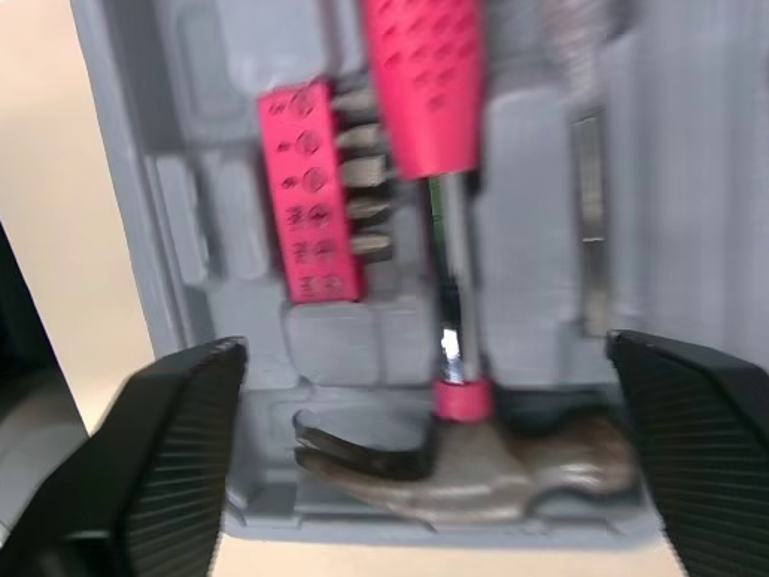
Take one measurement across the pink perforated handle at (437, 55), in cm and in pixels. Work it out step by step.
Physical size: about 2.2 cm
Endpoints: (373, 59), (482, 53)
Size in pixels = sqrt((482 - 373)^2 + (59 - 53)^2) = 109 px
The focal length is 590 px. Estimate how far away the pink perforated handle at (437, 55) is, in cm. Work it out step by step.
Distance = focal length * physical size / size in pixels = 590 * 2.2 / 109 = 11.9 cm
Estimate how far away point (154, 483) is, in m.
0.062
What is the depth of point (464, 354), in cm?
13.5
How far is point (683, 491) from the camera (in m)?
0.079
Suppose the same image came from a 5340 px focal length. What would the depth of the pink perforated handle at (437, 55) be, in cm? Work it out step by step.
Distance = focal length * physical size / size in pixels = 5340 * 2.2 / 109 = 107.8 cm
